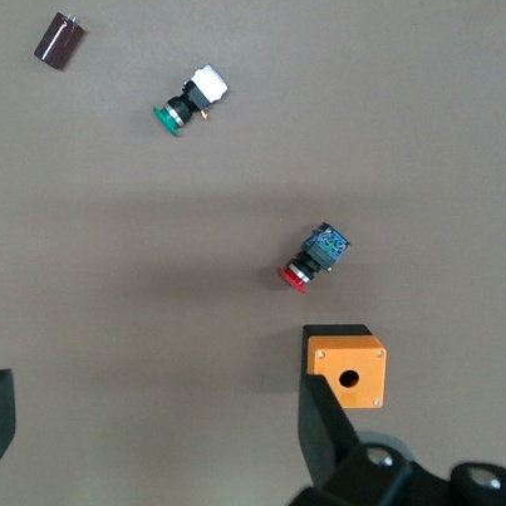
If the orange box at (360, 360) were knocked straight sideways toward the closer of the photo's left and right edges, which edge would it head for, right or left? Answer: right
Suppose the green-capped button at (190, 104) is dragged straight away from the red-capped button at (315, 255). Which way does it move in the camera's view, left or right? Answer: left
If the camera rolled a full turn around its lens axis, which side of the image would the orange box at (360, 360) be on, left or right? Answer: right
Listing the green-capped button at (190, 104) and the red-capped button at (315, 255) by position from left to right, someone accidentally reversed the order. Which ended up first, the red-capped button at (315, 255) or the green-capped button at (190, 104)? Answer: the red-capped button
